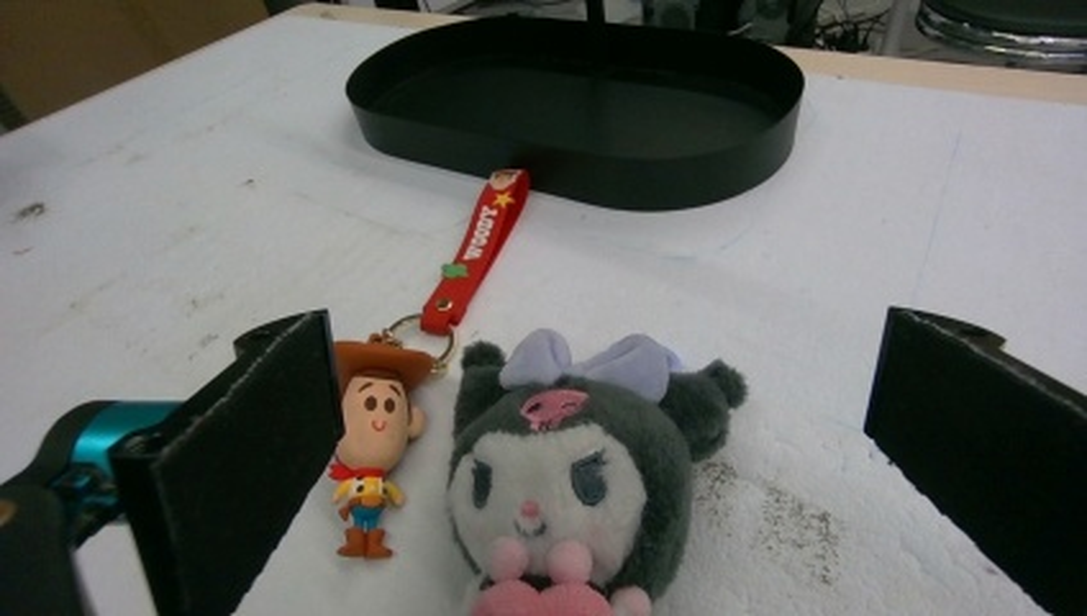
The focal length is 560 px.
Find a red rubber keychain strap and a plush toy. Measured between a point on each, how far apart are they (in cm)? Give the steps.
Red rubber keychain strap: at (503, 196), depth ≈ 28.1 cm
Plush toy: at (583, 435), depth ≈ 13.2 cm
Gap in the image plane ≈ 9.1 cm
Depth gap = 28.1 − 13.2 = 14.9 cm
Distance = √(gap in the image plane² + depth gap²) = √(9.1² + 14.9²) = 17.5 cm
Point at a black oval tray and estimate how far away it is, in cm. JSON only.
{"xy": [639, 114], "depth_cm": 34.5}
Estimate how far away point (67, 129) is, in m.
0.474
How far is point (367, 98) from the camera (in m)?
0.400
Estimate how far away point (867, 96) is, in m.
0.328
